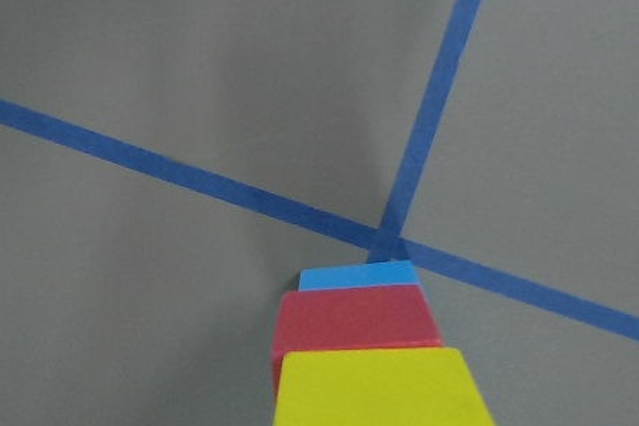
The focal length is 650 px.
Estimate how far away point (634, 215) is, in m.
0.28
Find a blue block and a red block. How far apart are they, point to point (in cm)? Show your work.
Blue block: at (312, 275), depth ≈ 27.2 cm
Red block: at (360, 318), depth ≈ 20.2 cm
Gap across the image ≈ 1.8 cm
Depth gap = 27.2 − 20.2 = 7.0 cm
Total distance = √(gap across the image² + depth gap²) = √(1.8² + 7.0²) = 7.2 cm
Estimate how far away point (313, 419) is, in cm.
15.0
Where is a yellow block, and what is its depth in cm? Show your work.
Pixel: (399, 409)
Edges: (277, 410), (487, 410)
Span in the image = 487 − 277 = 210 px
Real span ≈ 4.9 cm
Distance from the camera = focal length × real span ÷ span in the image = 650 × 4.9 ÷ 210 = 15.2 cm
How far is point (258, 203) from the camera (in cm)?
28.0
